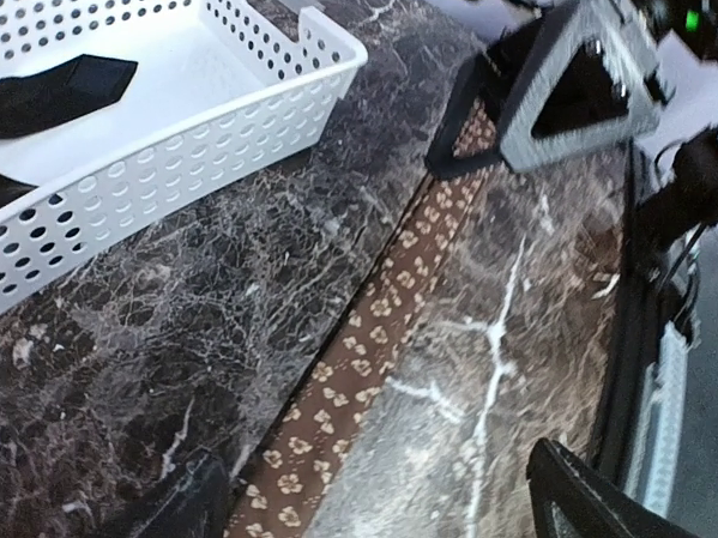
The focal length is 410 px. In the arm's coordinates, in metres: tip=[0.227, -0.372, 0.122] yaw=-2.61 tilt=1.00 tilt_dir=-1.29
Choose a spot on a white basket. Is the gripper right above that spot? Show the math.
White basket: at (112, 156)
Where the gripper would land: (299, 472)
Gap right in the picture: about -0.101 m
Gap up in the picture: about 0.107 m
Picture right, in the arm's axes = (cos(yaw), sin(yaw)) = (cos(-2.61), sin(-2.61)) = (-0.862, -0.507)
Picture up, in the arm's axes = (-sin(yaw), cos(yaw)) = (0.507, -0.862)
Move = gap right * picture right + gap up * picture up = -0.101 * (-0.862, -0.507) + 0.107 * (0.507, -0.862) = (0.141, -0.041) m
Goal = tip + move = (0.227, -0.372) + (0.141, -0.041) = (0.368, -0.413) m
Distance to move = sqrt(0.141^2 + (-0.041)^2) = 0.147 m
Lined up (within 0.02 m)? 0.147 >= 0.02, so no
